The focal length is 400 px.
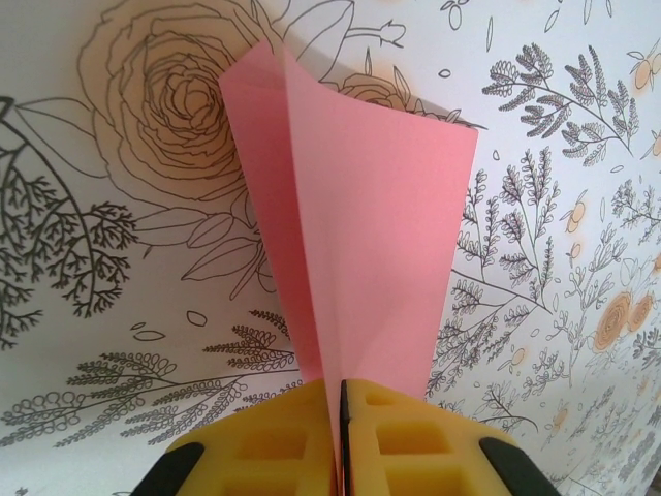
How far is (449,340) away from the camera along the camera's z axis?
150 millimetres

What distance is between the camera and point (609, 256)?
20.5 cm

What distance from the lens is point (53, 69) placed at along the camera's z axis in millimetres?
64

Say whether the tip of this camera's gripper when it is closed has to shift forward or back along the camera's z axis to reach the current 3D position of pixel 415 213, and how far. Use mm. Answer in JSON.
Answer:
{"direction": "forward", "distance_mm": 23}

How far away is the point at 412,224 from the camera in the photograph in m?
0.118

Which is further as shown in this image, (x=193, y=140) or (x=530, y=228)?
(x=530, y=228)

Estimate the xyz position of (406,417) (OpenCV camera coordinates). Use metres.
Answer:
(0.013, 0.029, 0.070)

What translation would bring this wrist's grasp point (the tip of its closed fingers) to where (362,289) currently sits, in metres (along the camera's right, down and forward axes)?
(0.006, -0.023, 0.021)

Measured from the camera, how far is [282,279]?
0.323ft

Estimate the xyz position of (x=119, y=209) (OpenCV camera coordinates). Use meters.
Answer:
(-0.041, -0.007, 0.076)

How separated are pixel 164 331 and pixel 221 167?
3.8cm

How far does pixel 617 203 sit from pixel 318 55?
173 mm

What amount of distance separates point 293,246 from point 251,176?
0.067ft

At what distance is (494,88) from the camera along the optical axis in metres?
0.119

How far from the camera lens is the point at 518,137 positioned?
0.133 metres

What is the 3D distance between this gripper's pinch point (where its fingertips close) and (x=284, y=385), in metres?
0.025

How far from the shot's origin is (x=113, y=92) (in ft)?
0.226

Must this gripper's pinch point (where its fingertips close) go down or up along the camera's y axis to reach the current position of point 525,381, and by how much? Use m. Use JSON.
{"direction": "down", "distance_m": 0.032}

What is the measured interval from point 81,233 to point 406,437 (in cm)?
6.9

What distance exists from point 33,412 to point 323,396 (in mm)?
58

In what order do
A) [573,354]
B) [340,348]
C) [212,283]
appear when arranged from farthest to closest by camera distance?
[573,354] > [340,348] > [212,283]

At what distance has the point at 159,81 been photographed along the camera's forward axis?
7.2cm

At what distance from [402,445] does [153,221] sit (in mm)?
63

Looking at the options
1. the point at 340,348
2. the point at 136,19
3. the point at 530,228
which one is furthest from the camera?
the point at 530,228

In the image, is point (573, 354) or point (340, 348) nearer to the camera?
point (340, 348)

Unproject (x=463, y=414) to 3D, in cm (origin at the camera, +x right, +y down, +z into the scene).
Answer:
(5.6, 7.2, 17.4)

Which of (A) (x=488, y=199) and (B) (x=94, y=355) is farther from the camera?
(A) (x=488, y=199)
